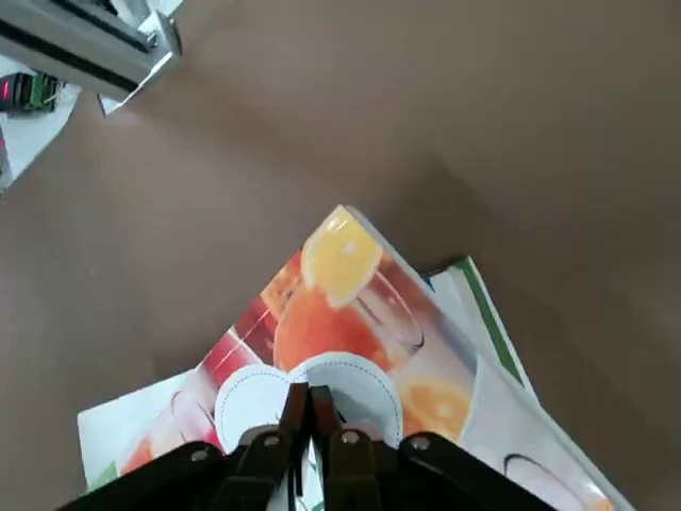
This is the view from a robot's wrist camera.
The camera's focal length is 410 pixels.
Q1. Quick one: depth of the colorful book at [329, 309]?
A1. around 15.8 centimeters

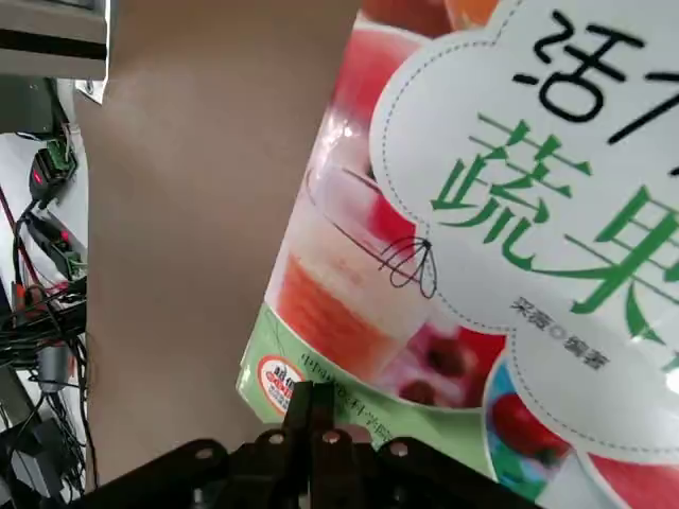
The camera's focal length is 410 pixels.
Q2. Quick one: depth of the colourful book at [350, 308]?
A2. around 14.2 centimeters

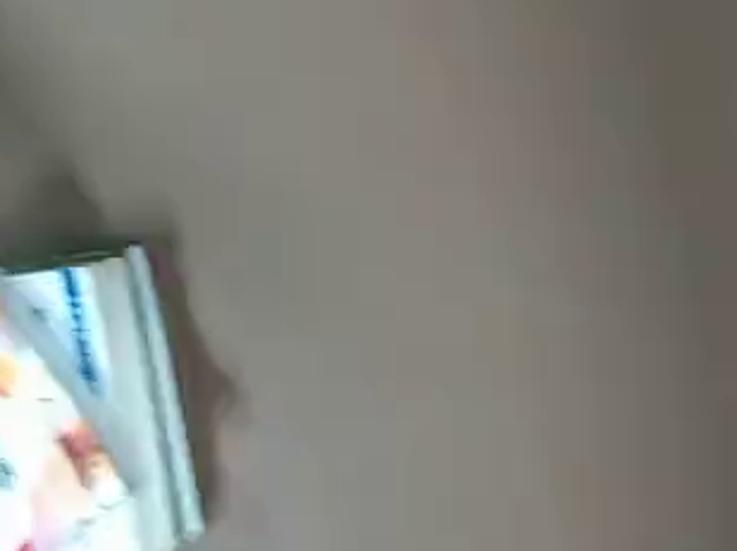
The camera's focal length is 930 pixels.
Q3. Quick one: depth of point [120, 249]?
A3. around 55.3 centimeters

